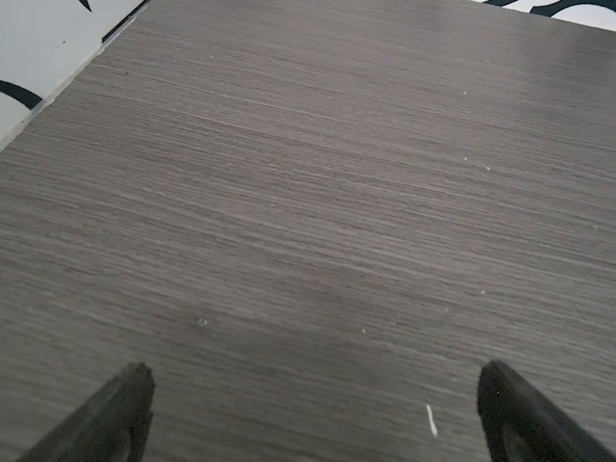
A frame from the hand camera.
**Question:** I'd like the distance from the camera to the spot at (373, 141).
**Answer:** 22.7 cm.

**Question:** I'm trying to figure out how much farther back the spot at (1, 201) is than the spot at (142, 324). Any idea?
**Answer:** 2.6 cm.

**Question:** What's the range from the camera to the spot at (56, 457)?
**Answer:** 6.8 cm.

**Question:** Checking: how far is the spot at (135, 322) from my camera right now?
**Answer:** 15.7 cm.

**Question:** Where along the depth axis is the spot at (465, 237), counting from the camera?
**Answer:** 19.4 cm.

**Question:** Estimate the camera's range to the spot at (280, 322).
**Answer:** 16.2 cm.

